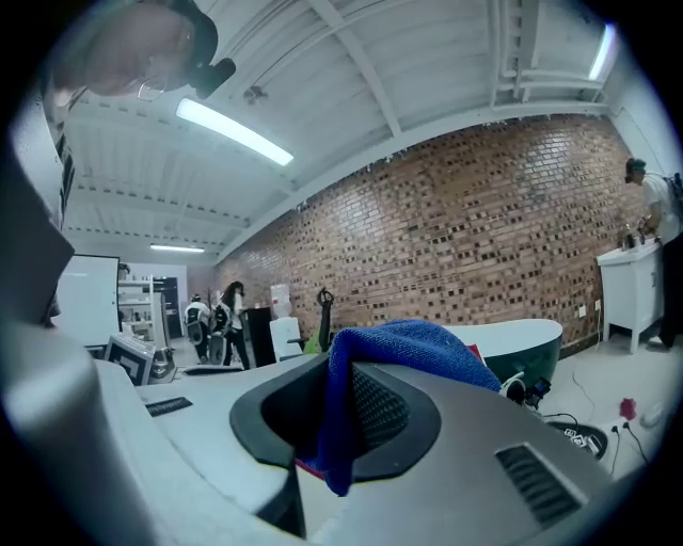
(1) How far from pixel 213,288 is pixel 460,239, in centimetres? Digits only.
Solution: 732.3
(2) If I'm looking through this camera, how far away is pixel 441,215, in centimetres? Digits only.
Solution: 167.2
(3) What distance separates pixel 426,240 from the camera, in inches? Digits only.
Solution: 69.4
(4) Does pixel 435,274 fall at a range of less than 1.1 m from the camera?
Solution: no
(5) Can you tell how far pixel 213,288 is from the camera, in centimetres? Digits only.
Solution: 528.2
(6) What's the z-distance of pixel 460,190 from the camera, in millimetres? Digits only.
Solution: 1542
